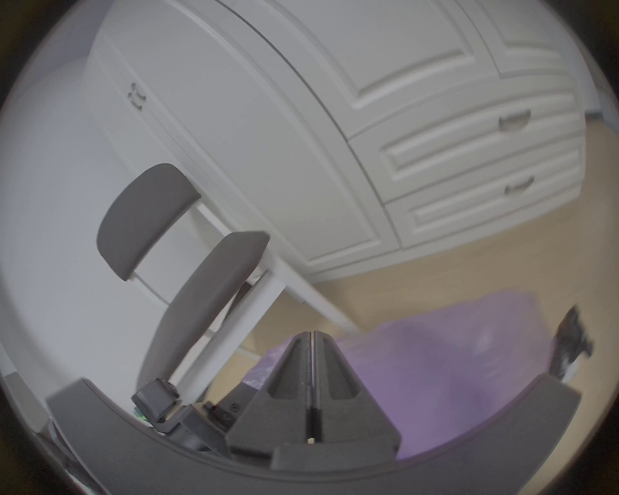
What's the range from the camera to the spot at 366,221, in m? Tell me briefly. The spot at 366,221 appears at a camera distance of 0.459 m.
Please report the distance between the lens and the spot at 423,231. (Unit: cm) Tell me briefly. The range from the camera to the spot at 423,231 is 43.2 cm.
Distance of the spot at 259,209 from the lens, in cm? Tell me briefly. In camera coordinates, the spot at 259,209 has a depth of 52.1 cm.
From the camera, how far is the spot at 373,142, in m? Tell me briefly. The camera is separated from the spot at 373,142 by 0.307 m.
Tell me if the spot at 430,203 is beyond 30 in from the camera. No
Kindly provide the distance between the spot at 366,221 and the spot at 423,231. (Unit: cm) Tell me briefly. The distance of the spot at 366,221 from the spot at 423,231 is about 17.5 cm.
